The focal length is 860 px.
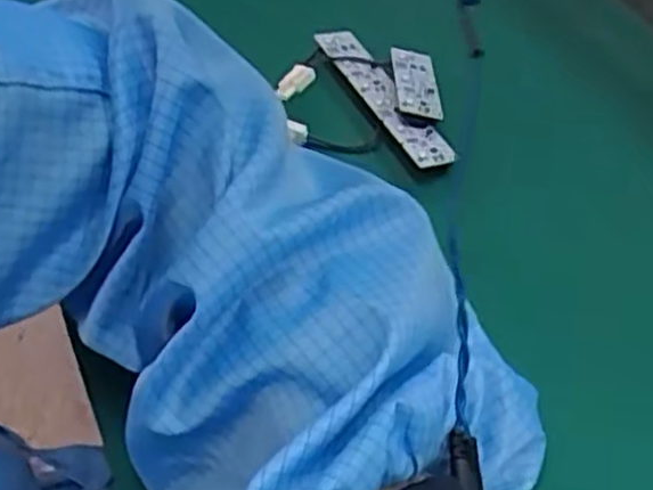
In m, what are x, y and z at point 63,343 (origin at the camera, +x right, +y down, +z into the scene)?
(-0.399, 0.149, 1.343)

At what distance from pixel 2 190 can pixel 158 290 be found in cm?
6.8

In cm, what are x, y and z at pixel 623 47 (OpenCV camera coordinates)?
(18.1, -12.0, 50.8)

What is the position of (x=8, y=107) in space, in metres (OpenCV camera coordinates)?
(-0.103, -0.045, 0.288)

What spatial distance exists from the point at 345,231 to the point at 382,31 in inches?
17.10

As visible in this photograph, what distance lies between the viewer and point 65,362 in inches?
53.82

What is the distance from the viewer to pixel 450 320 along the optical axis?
0.312 meters

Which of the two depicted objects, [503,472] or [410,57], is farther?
[410,57]

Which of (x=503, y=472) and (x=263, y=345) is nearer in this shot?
(x=263, y=345)

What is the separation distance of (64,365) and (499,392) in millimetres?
1151

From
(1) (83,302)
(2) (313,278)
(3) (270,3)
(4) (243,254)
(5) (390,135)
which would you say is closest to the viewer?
(4) (243,254)

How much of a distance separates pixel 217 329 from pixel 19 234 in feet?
0.248

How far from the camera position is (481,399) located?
1.032 ft

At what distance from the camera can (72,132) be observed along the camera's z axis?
1.001ft

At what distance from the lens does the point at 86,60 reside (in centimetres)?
31.6

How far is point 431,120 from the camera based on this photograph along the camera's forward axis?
0.453 m

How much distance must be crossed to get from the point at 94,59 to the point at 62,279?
0.266 feet

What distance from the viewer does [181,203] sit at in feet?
1.054

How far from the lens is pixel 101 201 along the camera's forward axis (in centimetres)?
31.6

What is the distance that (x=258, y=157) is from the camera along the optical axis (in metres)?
0.329

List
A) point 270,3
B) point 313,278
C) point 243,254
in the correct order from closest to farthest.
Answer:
1. point 243,254
2. point 313,278
3. point 270,3

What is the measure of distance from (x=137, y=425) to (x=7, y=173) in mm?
96

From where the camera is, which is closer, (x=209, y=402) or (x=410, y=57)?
(x=209, y=402)
